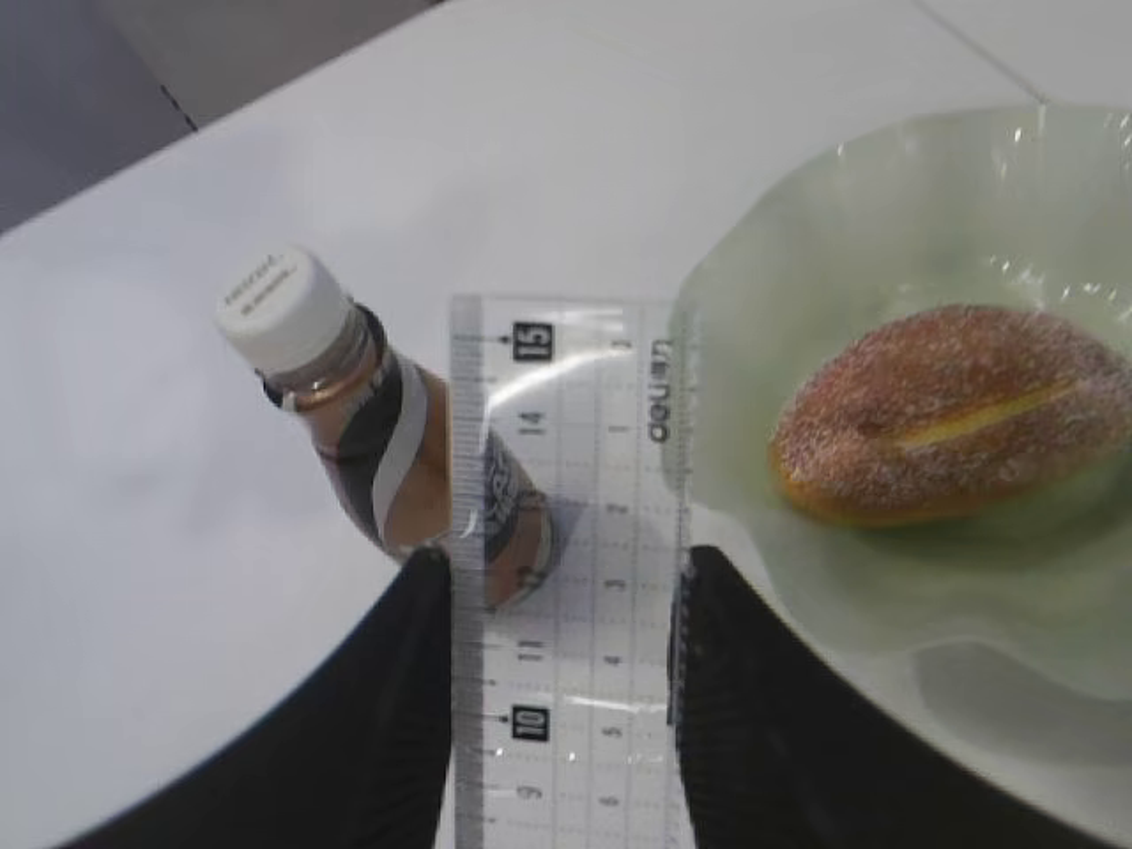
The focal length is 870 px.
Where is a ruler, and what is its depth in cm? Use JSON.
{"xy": [563, 688], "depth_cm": 11.2}
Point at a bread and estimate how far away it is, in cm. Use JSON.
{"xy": [952, 411], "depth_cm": 26.3}
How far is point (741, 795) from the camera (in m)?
0.082
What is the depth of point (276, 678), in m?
0.357
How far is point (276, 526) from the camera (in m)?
0.402
